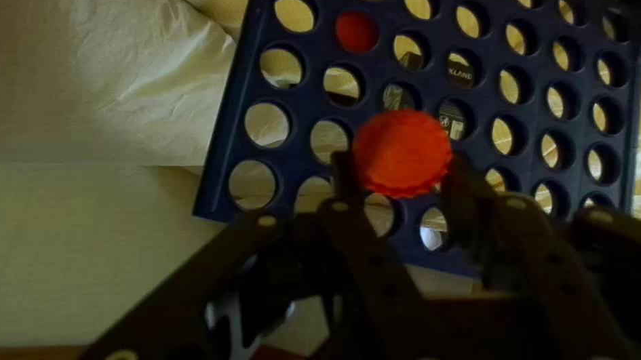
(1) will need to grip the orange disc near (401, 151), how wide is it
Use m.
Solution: About 0.032 meters
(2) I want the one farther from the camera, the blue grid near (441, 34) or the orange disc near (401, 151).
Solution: The blue grid
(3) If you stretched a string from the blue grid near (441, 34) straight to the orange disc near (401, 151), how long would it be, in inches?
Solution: About 5.0 inches
